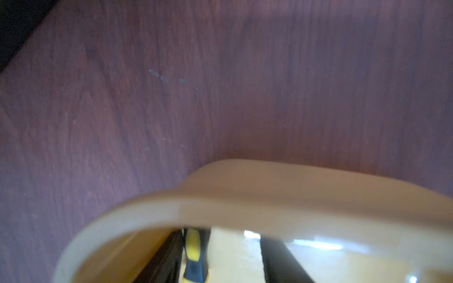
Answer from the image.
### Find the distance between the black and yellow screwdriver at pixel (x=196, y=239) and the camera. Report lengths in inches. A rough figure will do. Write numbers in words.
Four inches

